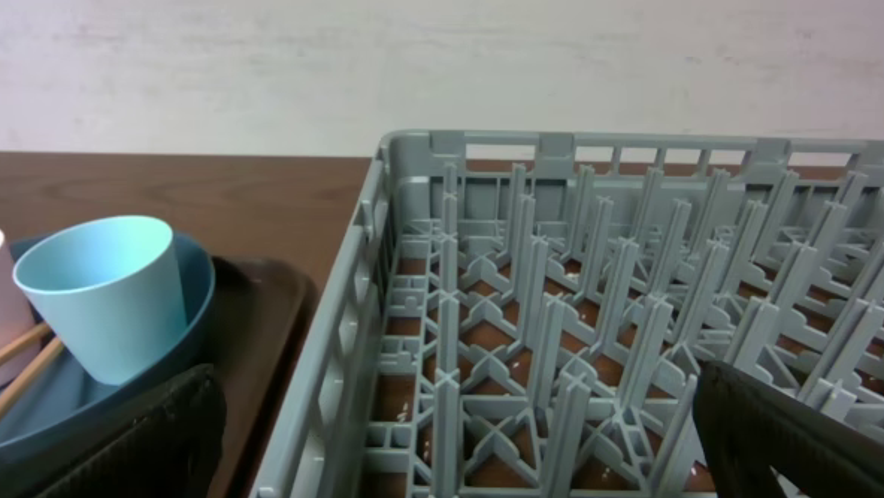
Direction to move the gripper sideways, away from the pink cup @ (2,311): right.
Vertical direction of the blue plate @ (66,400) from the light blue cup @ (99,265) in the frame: down
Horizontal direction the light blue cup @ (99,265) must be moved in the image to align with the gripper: right.
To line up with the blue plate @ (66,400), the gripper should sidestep left.
